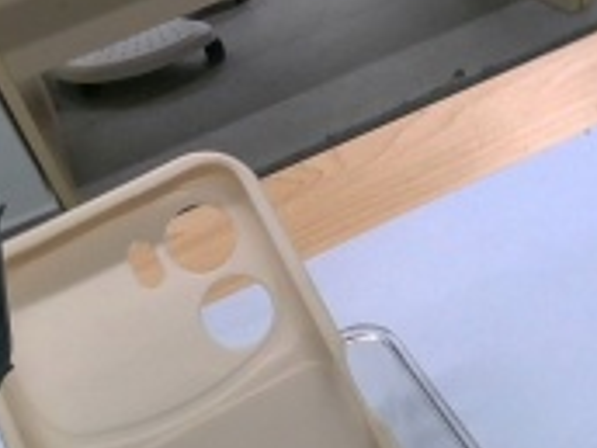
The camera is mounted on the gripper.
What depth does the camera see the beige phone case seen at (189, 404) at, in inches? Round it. Approximately 7 inches.
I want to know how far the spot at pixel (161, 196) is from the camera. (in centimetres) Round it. Approximately 20 centimetres.
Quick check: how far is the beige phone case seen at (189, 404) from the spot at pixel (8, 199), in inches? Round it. Approximately 52 inches.
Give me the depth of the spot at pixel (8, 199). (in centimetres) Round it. Approximately 139 centimetres.
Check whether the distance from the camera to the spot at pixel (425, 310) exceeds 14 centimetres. Yes.
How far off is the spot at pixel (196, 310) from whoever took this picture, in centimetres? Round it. Approximately 20 centimetres.
